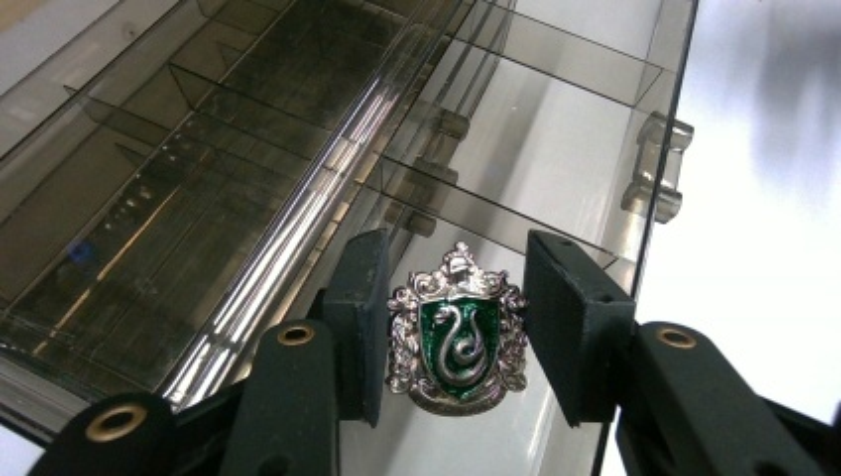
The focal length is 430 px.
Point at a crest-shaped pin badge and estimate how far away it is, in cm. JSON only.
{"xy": [457, 342], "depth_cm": 8.5}
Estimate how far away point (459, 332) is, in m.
0.085
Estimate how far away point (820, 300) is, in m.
0.205
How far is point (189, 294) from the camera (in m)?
0.182
